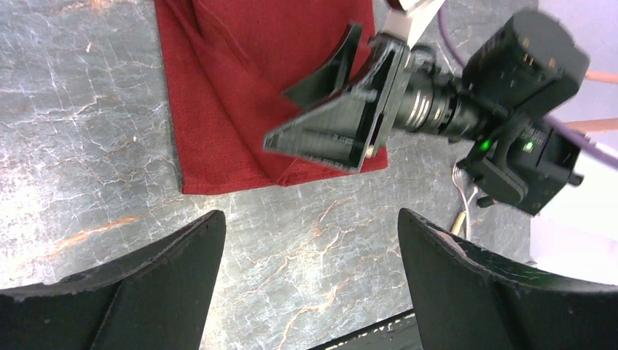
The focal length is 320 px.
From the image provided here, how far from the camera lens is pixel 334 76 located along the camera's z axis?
0.299 m

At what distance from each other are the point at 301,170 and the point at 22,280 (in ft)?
0.783

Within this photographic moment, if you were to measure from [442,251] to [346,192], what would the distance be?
291mm

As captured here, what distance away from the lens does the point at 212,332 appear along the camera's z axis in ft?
0.965

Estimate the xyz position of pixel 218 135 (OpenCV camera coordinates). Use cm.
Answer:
(-8.7, -3.7, 28.9)

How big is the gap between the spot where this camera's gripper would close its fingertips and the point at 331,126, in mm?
109

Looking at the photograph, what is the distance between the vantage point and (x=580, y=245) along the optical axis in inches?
27.06

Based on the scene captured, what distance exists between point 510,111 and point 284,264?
0.834ft

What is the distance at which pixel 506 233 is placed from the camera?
65.6 cm

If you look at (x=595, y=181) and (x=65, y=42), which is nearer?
(x=65, y=42)

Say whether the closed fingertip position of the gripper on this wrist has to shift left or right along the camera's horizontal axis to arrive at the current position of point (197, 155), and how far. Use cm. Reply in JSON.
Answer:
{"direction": "left", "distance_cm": 10.1}

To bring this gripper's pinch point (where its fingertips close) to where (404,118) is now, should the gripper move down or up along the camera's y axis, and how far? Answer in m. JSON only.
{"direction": "up", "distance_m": 0.067}

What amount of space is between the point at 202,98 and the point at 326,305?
0.876ft

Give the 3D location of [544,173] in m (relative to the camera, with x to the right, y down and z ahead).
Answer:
(0.188, -0.002, 0.255)

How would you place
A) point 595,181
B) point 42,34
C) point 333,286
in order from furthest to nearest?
point 333,286 > point 595,181 > point 42,34

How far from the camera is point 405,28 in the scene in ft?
0.764

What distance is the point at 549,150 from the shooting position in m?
0.266

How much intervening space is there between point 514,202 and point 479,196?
0.336 m

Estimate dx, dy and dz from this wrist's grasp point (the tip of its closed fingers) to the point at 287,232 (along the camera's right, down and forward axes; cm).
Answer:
(-2.7, 4.3, 19.0)

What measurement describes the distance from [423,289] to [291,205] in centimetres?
23.6

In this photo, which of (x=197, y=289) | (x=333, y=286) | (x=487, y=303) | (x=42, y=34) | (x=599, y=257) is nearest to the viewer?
(x=487, y=303)

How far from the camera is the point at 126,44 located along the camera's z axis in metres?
0.246

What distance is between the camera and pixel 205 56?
0.279 metres

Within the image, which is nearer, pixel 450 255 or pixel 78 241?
pixel 450 255

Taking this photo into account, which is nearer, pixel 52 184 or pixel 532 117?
pixel 52 184

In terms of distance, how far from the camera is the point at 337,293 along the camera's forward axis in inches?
15.16

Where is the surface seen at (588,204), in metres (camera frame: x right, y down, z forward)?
(0.224, 0.023, 0.255)
